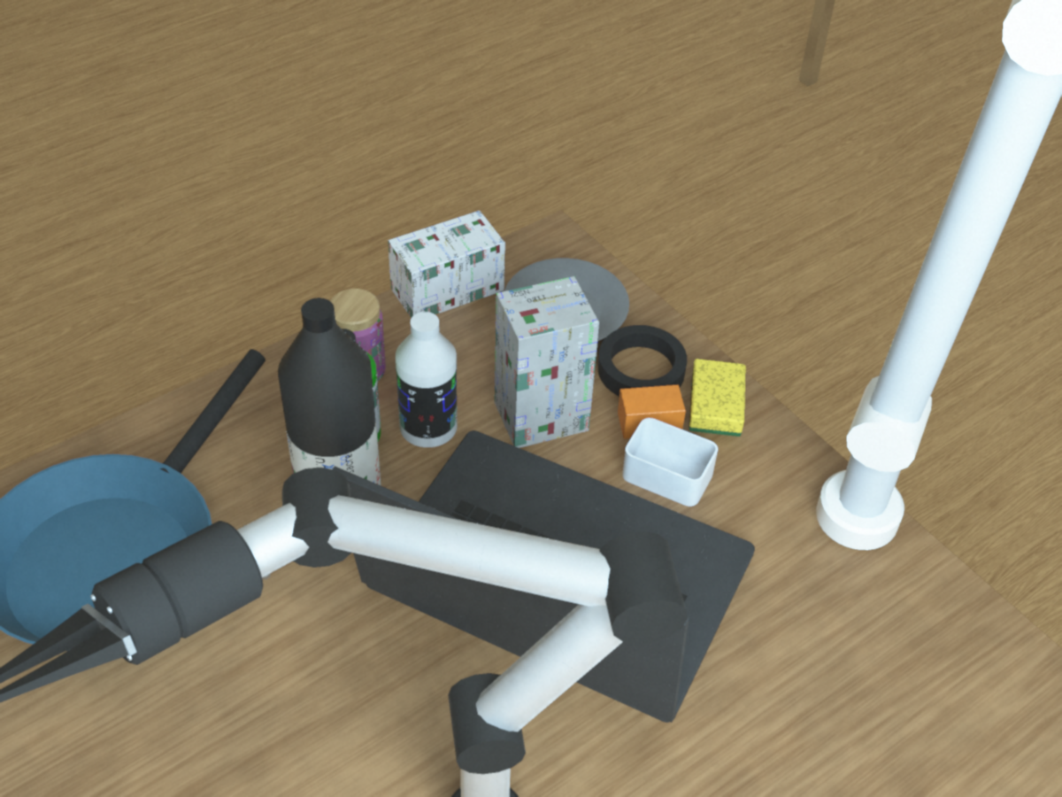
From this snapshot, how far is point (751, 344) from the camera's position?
2790 mm

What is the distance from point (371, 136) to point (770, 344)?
1.088 m

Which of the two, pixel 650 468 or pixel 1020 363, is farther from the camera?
pixel 1020 363

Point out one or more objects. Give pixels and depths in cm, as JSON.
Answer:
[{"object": "box", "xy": [544, 360], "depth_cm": 144.3}, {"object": "bottle", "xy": [427, 383], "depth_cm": 145.5}]

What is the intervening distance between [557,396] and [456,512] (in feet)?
0.555

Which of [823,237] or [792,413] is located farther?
[823,237]

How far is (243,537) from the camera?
104.5 cm

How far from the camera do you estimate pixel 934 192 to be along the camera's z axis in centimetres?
314.1

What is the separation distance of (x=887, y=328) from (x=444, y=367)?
5.311 ft

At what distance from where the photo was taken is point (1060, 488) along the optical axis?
256.1 centimetres

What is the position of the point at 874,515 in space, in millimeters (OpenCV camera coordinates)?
(363, 124, 1439)

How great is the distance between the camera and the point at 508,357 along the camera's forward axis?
1465mm

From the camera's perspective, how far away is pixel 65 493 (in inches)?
57.10

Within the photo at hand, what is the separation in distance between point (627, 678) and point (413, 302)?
1.892 ft

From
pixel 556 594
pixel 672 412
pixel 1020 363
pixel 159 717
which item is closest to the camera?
pixel 556 594

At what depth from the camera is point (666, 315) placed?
1.687 meters

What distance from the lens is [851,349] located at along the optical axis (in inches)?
109.87

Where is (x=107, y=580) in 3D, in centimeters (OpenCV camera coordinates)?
(-30.9, 13.3, 99.6)
